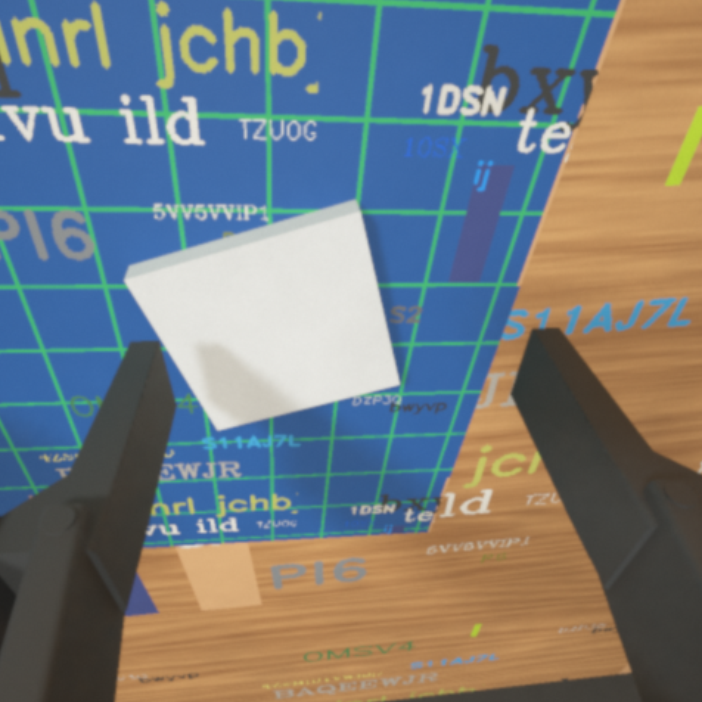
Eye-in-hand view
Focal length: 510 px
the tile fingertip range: 1.0 inches
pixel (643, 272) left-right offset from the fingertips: 3.3 inches to the right
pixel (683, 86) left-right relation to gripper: Right
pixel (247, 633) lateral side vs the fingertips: Left
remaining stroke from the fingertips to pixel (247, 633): 0.9 inches
